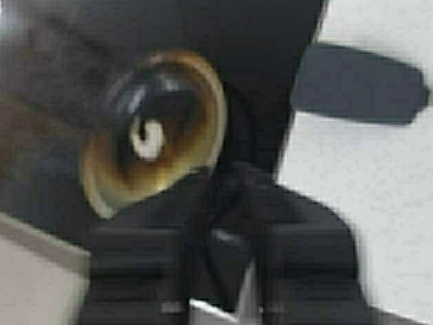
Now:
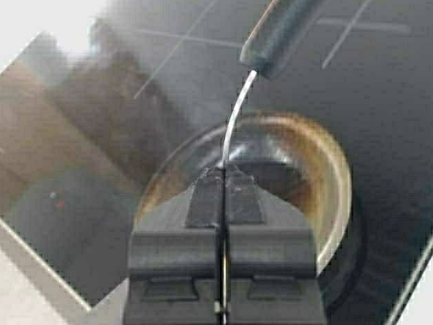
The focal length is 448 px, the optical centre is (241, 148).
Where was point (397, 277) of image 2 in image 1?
[277, 150]
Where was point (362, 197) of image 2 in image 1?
[246, 99]
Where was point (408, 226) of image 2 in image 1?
[279, 111]
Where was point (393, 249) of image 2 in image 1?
[272, 131]
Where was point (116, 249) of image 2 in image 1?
[84, 194]
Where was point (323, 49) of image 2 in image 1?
out of view
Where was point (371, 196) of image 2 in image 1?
[252, 96]
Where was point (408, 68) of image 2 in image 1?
out of view
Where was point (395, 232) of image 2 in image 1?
[272, 118]
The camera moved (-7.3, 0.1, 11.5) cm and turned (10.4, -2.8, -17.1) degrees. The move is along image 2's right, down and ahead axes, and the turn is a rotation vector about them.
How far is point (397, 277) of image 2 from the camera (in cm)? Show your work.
Match in image 1: (277, 150)
Lens distortion: small
Corrected for the turn = (277, 150) rotated by (-10.4, 2.8, 17.1) degrees = (285, 245)
Disparity in x = 285 - 397 = -112 px
Pixels from centre = 285 - 241 = 44 px
Depth = (focal length * move right - pixels from centre * move ahead) / disparity = (448 * (-7.3) - 44 * 11.5) / (-112) = (-3270.4 - 506) / (-112) = -3776.4 / (-112) = 33.7 cm
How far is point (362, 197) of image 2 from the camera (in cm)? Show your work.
Match in image 1: (246, 99)
Lens distortion: small
Corrected for the turn = (246, 99) rotated by (-10.4, 2.8, 17.1) degrees = (270, 186)
Disparity in x = 270 - 362 = -92 px
Pixels from centre = 270 - 241 = 29 px
Depth = (focal length * move right - pixels from centre * move ahead) / disparity = (448 * (-7.3) - 29 * 11.5) / (-92) = (-3270.4 - 333.5) / (-92) = -3603.9 / (-92) = 39.2 cm
